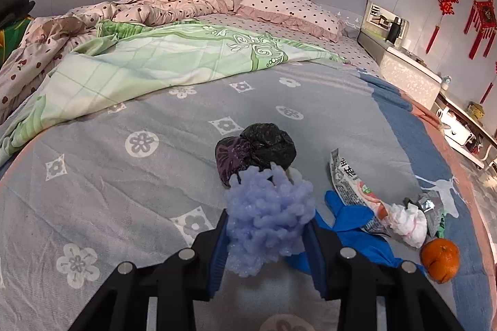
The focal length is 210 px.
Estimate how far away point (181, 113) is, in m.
0.289
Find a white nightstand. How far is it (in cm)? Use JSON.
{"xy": [407, 75], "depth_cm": 94.1}
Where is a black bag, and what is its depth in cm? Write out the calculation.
Location: (262, 149)
Endpoints: (216, 163), (292, 140)
Size in the image = sqrt((292 - 216)**2 + (163 - 140)**2) = 79 px
True size ~ 7.9 cm
Depth = focal length * true size / size in the image = 210 * 7.9 / 79 = 21.0 cm
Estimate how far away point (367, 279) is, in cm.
5.9
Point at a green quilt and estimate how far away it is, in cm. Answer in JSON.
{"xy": [156, 65], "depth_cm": 36.3}
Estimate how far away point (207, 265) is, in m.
0.072
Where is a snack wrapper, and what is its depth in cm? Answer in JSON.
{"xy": [352, 186], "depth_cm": 22.9}
